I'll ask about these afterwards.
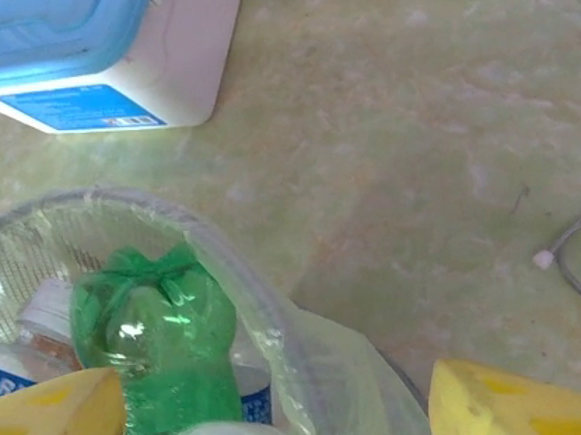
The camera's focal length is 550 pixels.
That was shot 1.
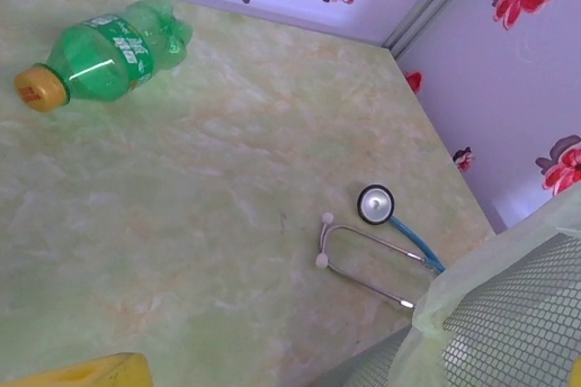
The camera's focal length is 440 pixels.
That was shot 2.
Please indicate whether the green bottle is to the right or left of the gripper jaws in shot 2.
left
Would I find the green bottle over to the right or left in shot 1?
left
